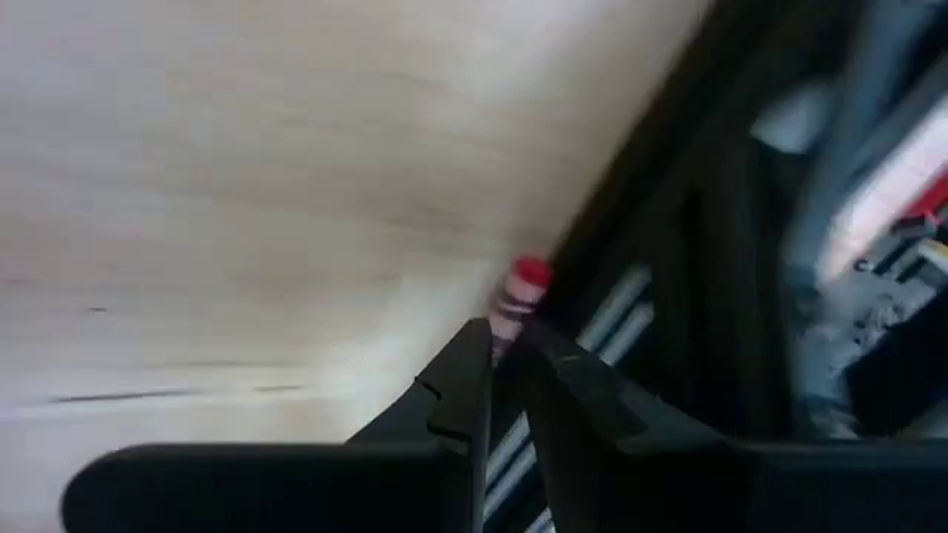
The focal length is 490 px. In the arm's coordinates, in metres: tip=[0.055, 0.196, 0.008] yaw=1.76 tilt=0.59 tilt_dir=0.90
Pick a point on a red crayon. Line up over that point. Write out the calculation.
Red crayon: pixel (522, 286)
Going straight down, the gripper lands at: (491, 301)
Gap right in the image ≈ 0.007 m
Gap up in the image ≈ 0.005 m
Image right, in the arm's axes = (cos(yaw), sin(yaw)) = (cos(1.76), sin(1.76)) = (-0.188, 0.982)
Image up, in the arm's axes = (-sin(yaw), cos(yaw)) = (-0.982, -0.188)
Move = gap right * image right + gap up * image up = 0.007 * (-0.188, 0.982) + 0.005 * (-0.982, -0.188) = (-0.006, 0.006) m
Target = tip + move = (0.055, 0.196) + (-0.006, 0.006) = (0.049, 0.202) m
Length of the move = sqrt((-0.006)^2 + 0.006^2) = 0.008 m
Lined up before the move (within 0.02 m)? 0.008 < 0.02, so yes
